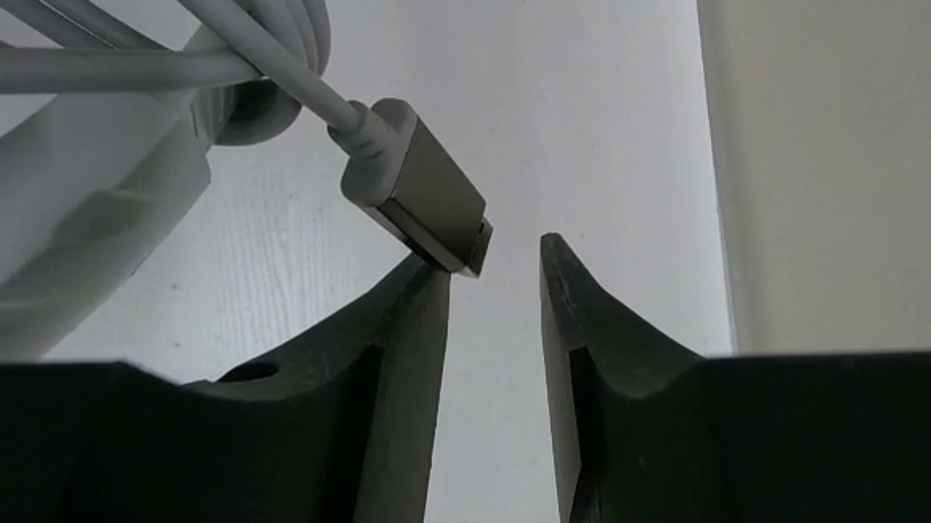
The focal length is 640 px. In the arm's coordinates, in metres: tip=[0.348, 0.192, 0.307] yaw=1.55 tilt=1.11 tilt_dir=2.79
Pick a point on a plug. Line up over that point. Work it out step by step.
Plug: at (411, 188)
Where the gripper would land: (252, 259)
Error right in the image ~ -0.037 m (as if seen from straight overhead; perspective puts the point's pixel right of the landing spot)
Error up in the image ~ 0.009 m
Image right, in the arm's axes = (cos(yaw), sin(yaw)) = (cos(1.55), sin(1.55)) = (0.021, 1.000)
Image up, in the arm's axes = (-sin(yaw), cos(yaw)) = (-1.000, 0.021)
Move = error right * image right + error up * image up = -0.037 * (0.021, 1.000) + 0.009 * (-1.000, 0.021) = (-0.010, -0.037) m
New position = tip + move = (0.348, 0.192) + (-0.010, -0.037) = (0.338, 0.155) m
Length of the move = sqrt((-0.010)**2 + (-0.037)**2) = 0.038 m
Already lined up (within 0.02 m)? 0.038 >= 0.02, so no
